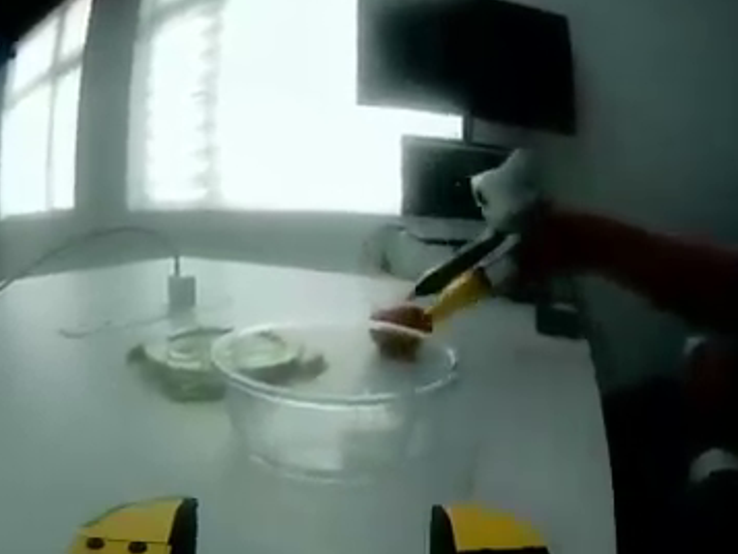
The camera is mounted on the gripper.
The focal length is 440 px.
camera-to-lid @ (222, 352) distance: 280 millimetres
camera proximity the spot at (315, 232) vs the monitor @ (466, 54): the monitor @ (466, 54)
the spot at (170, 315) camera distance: 628 millimetres
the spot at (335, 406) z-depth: 215 millimetres
